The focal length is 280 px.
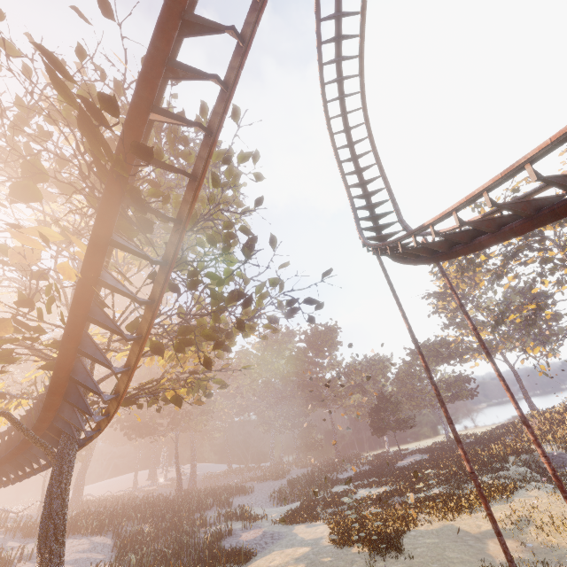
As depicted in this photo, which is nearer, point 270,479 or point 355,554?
point 355,554

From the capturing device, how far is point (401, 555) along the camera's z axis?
13203mm

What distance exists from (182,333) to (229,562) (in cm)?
1597

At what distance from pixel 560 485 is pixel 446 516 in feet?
38.2

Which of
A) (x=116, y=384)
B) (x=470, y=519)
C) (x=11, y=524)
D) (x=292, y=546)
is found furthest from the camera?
(x=11, y=524)

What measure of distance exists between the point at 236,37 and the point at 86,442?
11557mm

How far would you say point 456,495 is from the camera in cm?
1941

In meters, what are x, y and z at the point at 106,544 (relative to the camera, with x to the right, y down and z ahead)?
(-14.01, 20.68, 22.47)

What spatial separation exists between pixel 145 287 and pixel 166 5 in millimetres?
54491

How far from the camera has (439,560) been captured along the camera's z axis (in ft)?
40.6

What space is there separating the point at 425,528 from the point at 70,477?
17.8 metres

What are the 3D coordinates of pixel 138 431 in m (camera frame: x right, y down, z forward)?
(-21.33, 21.72, 41.75)

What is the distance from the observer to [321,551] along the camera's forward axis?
1552cm

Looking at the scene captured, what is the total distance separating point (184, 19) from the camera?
530 centimetres

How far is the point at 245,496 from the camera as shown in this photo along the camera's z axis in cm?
3984

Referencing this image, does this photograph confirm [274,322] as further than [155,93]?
Yes

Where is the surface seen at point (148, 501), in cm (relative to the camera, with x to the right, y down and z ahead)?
(-1725, 2788, 3619)

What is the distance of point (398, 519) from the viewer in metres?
17.1

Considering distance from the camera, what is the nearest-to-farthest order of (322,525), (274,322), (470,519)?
1. (274,322)
2. (470,519)
3. (322,525)

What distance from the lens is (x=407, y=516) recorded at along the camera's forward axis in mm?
17109

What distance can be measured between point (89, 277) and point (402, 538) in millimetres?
18379

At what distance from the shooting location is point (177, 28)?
5.30 metres

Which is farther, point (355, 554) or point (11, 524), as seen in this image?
point (11, 524)
